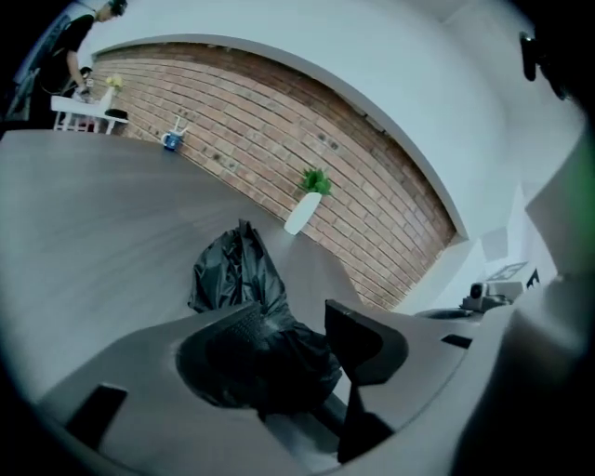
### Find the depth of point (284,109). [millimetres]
542 mm

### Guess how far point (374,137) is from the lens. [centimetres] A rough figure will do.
58 cm

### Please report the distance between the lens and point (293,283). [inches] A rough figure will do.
12 in

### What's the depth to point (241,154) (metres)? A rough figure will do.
0.61 m

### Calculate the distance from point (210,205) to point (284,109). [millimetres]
587 mm

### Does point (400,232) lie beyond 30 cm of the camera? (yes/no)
yes

